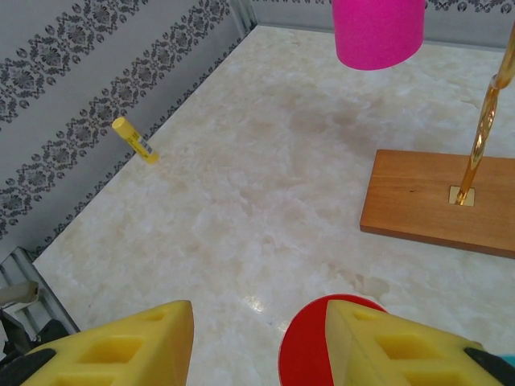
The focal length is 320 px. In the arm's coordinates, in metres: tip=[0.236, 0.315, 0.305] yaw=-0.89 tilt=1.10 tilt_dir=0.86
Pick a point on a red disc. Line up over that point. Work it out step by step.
Red disc: pixel (304, 366)
Where the gripper would land: below the image
Error right in the image ≈ -0.016 m
Error up in the image ≈ 0.003 m
Image right, in the arm's axes = (cos(yaw), sin(yaw)) = (cos(-0.89), sin(-0.89)) = (0.629, -0.777)
Image up, in the arm's axes = (-sin(yaw), cos(yaw)) = (0.777, 0.629)
Move = error right * image right + error up * image up = -0.016 * (0.629, -0.777) + 0.003 * (0.777, 0.629) = (-0.008, 0.014) m
Goal = tip + move = (0.236, 0.315) + (-0.008, 0.014) = (0.228, 0.329) m
Length of the move = sqrt((-0.008)^2 + 0.014^2) = 0.016 m
Lined up already (within 0.02 m)? 0.016 < 0.02, so yes
